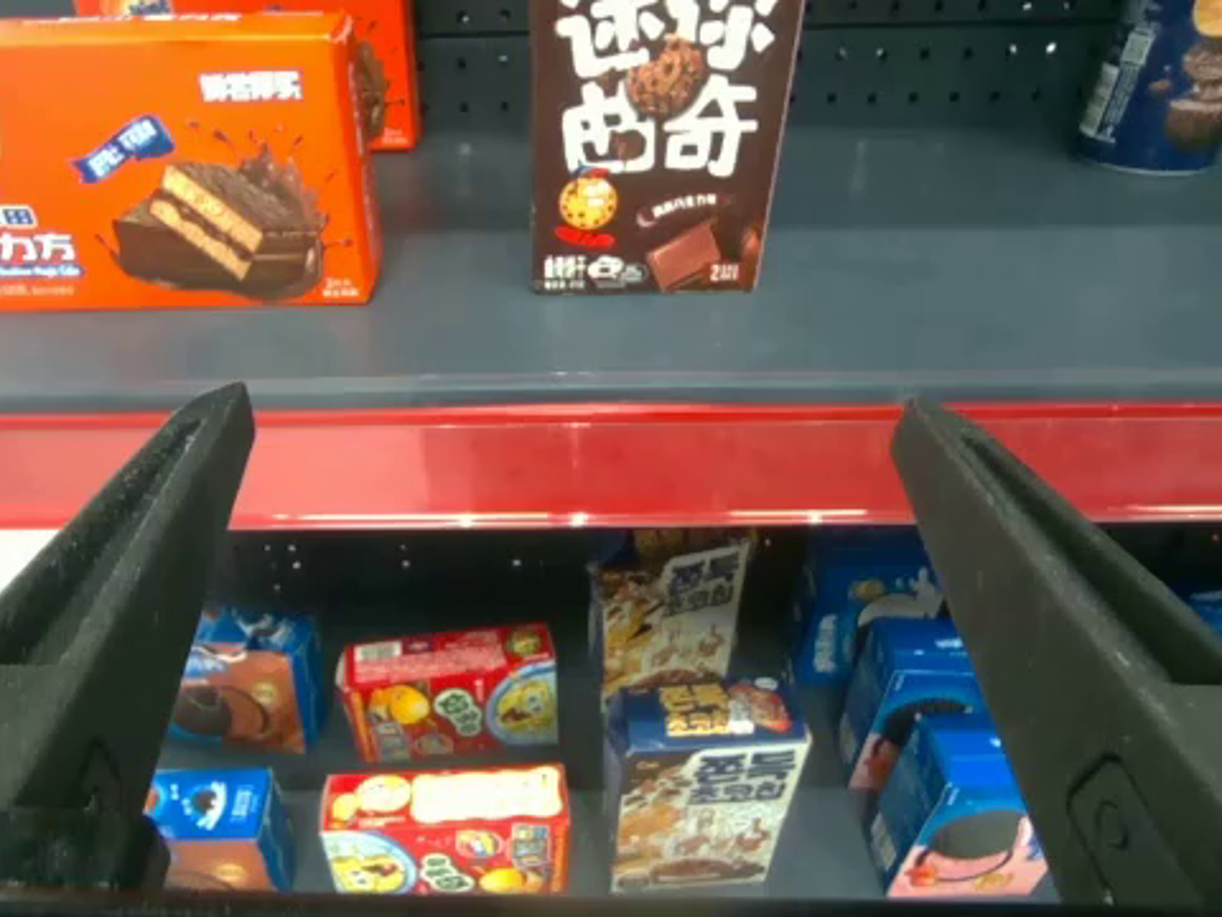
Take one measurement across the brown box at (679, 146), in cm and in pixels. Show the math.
Physical size ≈ 8.9 cm
Opposite edges: (533, 146), (777, 146)
Size in pixels = 777 - 533 = 244 px
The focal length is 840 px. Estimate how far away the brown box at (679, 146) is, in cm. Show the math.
Distance = focal length * physical size / size in pixels = 840 * 8.9 / 244 = 30.6 cm
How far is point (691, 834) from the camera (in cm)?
50.5
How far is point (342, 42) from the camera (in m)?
0.27
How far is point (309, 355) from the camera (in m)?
0.30
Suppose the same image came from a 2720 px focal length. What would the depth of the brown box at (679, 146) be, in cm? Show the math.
Distance = focal length * physical size / size in pixels = 2720 * 8.9 / 244 = 99.2 cm
